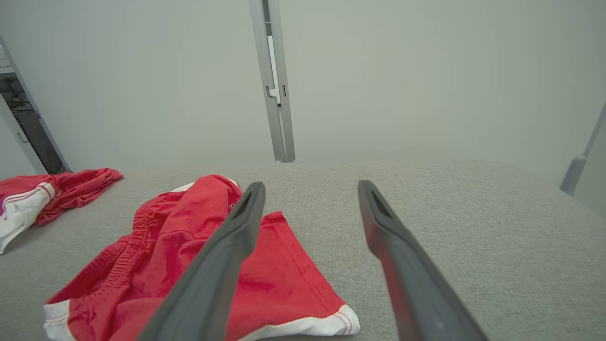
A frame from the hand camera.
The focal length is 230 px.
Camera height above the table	21 cm
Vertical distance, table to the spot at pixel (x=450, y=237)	0 cm
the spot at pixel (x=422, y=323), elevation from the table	16 cm
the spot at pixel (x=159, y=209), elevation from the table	4 cm
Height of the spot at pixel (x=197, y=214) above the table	6 cm
